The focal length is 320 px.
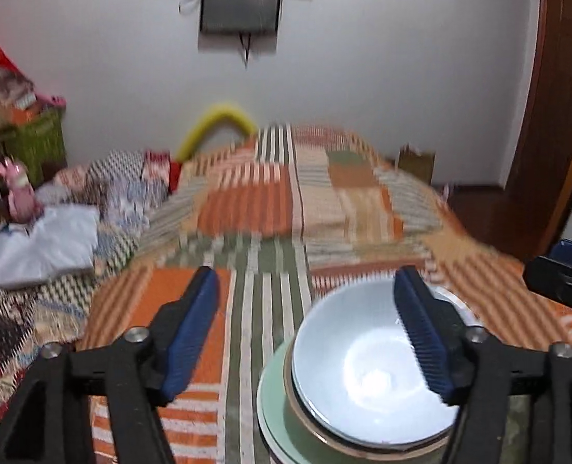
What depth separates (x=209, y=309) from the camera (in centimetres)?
11.0

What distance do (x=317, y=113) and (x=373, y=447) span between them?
1738 mm

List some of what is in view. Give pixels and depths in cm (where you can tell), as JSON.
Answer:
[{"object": "patchwork bedspread", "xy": [287, 208], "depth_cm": 58.7}, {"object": "wooden door", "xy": [562, 78], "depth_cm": 132.5}, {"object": "pink toy", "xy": [20, 195]}]

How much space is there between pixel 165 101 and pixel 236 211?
1300mm

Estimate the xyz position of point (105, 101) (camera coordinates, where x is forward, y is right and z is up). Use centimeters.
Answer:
(146.4, -103.1, 68.9)

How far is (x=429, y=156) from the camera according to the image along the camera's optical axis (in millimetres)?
1582

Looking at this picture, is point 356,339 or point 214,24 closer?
point 356,339

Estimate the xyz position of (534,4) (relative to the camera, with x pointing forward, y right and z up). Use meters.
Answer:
(1.330, 1.830, 1.613)

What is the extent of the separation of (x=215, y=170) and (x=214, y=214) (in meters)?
0.256

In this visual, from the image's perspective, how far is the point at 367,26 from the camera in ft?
4.744

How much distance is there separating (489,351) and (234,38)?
1717 mm

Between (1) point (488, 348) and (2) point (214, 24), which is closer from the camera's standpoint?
(1) point (488, 348)

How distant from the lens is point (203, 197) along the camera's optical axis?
65.1 cm

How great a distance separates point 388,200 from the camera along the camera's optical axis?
2.110 feet

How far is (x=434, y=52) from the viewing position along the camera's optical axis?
5.120ft

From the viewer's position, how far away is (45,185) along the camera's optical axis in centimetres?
96.0

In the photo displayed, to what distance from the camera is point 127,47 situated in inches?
52.37

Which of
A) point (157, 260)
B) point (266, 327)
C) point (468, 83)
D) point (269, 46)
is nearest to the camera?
point (266, 327)
